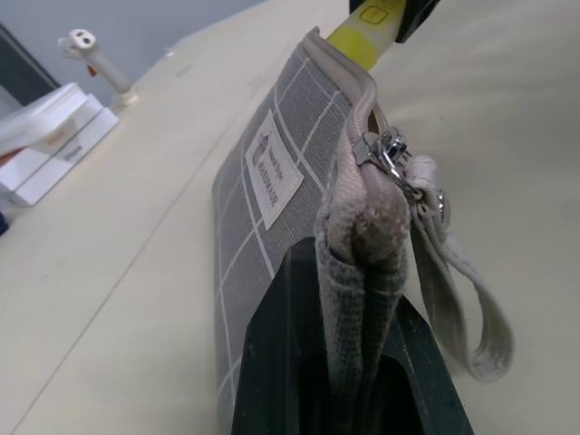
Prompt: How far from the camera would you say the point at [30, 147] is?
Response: 44.9cm from the camera.

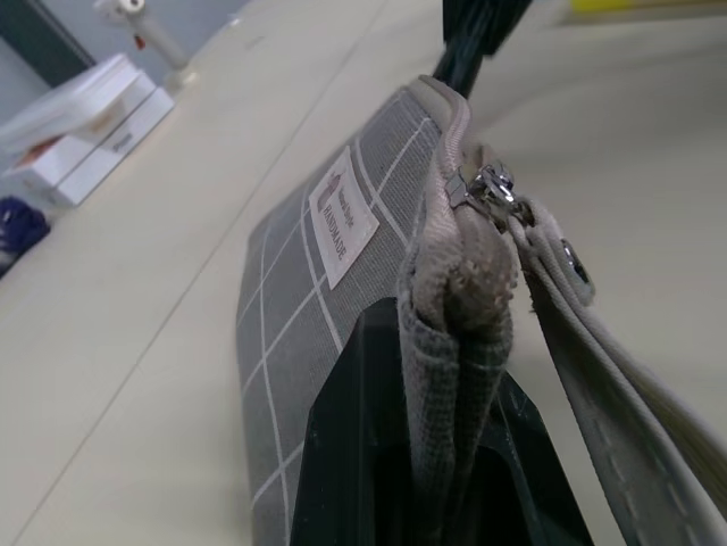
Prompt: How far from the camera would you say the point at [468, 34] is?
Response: 17.3cm from the camera.

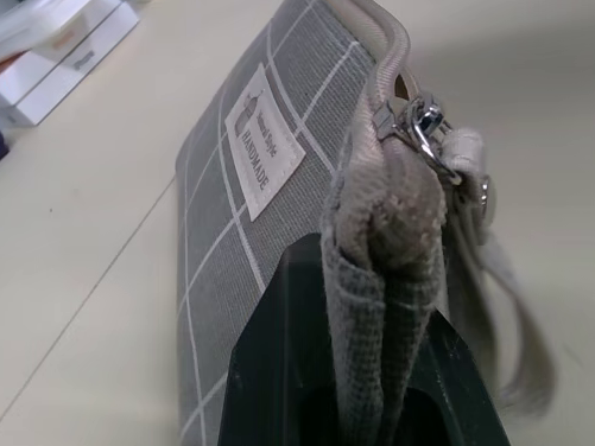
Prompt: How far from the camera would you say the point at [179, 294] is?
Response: 18.5cm from the camera.

